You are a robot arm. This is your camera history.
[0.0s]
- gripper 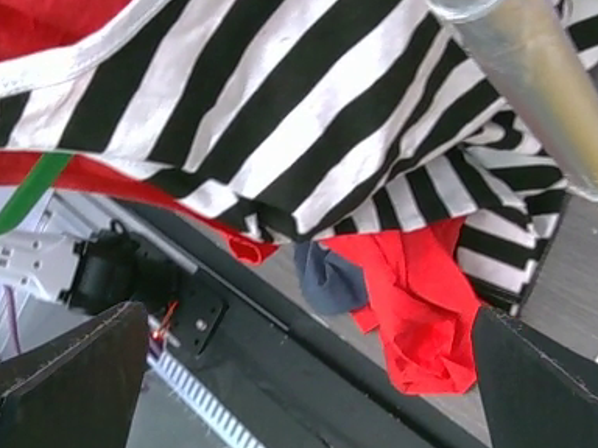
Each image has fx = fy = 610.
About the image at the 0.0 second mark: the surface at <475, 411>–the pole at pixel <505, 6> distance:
0.417 meters
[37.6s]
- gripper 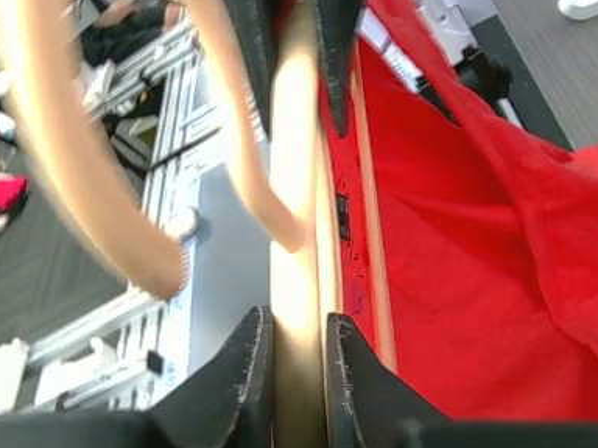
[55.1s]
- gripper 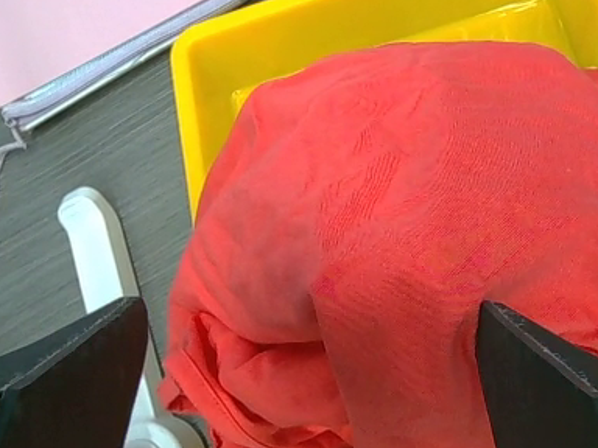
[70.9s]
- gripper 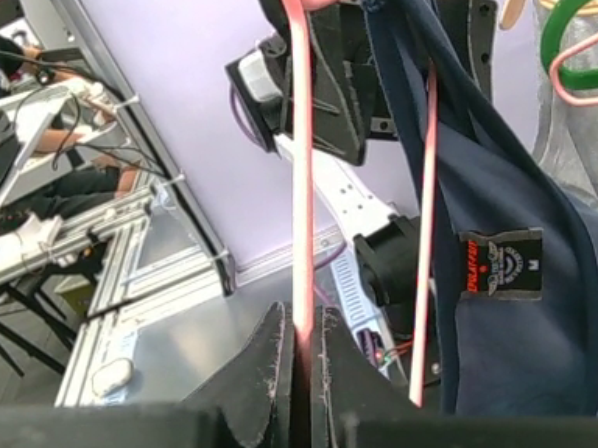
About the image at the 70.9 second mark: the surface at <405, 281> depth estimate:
0.650 meters
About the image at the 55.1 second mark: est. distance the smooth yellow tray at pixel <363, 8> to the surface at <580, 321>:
0.264 meters
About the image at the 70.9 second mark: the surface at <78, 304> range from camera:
2.545 meters
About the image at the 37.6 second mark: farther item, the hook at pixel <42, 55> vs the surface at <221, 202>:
the surface at <221, 202>
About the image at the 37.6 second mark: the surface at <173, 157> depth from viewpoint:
1.090 meters
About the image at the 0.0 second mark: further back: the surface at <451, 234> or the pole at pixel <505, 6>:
the surface at <451, 234>
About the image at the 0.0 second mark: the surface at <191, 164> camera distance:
0.309 meters
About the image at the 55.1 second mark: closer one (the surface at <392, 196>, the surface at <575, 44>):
the surface at <392, 196>
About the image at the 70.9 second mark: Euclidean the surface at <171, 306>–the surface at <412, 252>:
0.506 meters
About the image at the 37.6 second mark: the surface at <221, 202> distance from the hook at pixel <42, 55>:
0.843 meters
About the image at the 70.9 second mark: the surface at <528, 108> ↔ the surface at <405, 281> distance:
0.438 meters
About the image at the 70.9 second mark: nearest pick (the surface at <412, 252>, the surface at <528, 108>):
the surface at <412, 252>
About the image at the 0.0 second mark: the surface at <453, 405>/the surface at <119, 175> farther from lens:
the surface at <453, 405>
